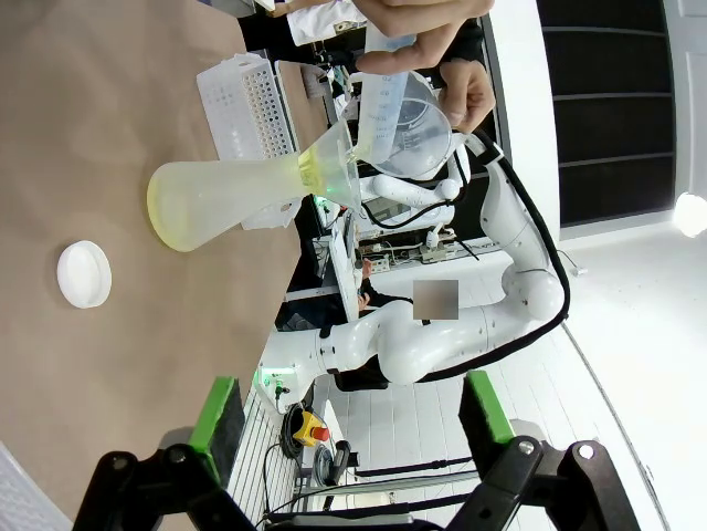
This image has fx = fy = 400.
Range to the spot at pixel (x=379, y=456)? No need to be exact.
293cm.
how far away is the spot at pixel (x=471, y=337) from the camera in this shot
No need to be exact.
83cm.
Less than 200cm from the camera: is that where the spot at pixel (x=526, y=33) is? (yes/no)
No.
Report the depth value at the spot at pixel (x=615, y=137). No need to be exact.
413cm.
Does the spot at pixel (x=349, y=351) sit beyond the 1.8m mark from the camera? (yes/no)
No.
